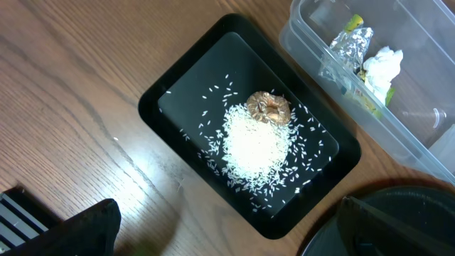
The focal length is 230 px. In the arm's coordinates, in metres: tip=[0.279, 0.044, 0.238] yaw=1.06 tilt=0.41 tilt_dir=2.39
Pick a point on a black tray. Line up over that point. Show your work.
Black tray: pixel (153, 107)
Spot straight below the gripper: (210, 141)
Error right in the picture ≈ -0.080 m
Error up in the picture ≈ 0.049 m
Picture right, in the arm's axes = (cos(yaw), sin(yaw)) = (cos(1.06), sin(1.06)) = (0.489, 0.872)
Picture up, in the arm's axes = (-sin(yaw), cos(yaw)) = (-0.872, 0.489)
Move = error right · picture right + error up · picture up = -0.080 · (0.489, 0.872) + 0.049 · (-0.872, 0.489) = (-0.082, -0.046) m
Target = tip + move = (0.279, 0.044) + (-0.082, -0.046) = (0.197, -0.002) m
Length of the move = √((-0.082)² + (-0.046)²) = 0.094 m
Lined up already (within 0.02 m)? 0.094 ≥ 0.02, so no
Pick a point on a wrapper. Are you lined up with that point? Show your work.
Wrapper: pixel (384, 67)
Spot straight below the gripper: (210, 141)
Error right in the picture ≈ 0.240 m
Error up in the picture ≈ 0.109 m
Picture right, in the arm's axes = (cos(yaw), sin(yaw)) = (cos(1.06), sin(1.06)) = (0.489, 0.872)
Picture up, in the arm's axes = (-sin(yaw), cos(yaw)) = (-0.872, 0.489)
Move = error right · picture right + error up · picture up = 0.240 · (0.489, 0.872) + 0.109 · (-0.872, 0.489) = (0.022, 0.263) m
Target = tip + move = (0.279, 0.044) + (0.022, 0.263) = (0.301, 0.307) m
Length of the move = √(0.022² + 0.263²) = 0.264 m
Lined up (within 0.02 m)? 0.264 ≥ 0.02, so no
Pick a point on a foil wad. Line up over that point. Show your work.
Foil wad: pixel (352, 46)
Spot straight below the gripper: (210, 141)
Error right in the picture ≈ 0.197 m
Error up in the picture ≈ 0.138 m
Picture right, in the arm's axes = (cos(yaw), sin(yaw)) = (cos(1.06), sin(1.06)) = (0.489, 0.872)
Picture up, in the arm's axes = (-sin(yaw), cos(yaw)) = (-0.872, 0.489)
Move = error right · picture right + error up · picture up = 0.197 · (0.489, 0.872) + 0.138 · (-0.872, 0.489) = (-0.024, 0.239) m
Target = tip + move = (0.279, 0.044) + (-0.024, 0.239) = (0.255, 0.283) m
Length of the move = √((-0.024)² + 0.239²) = 0.240 m
Lined up already (within 0.02 m)? 0.240 ≥ 0.02, so no
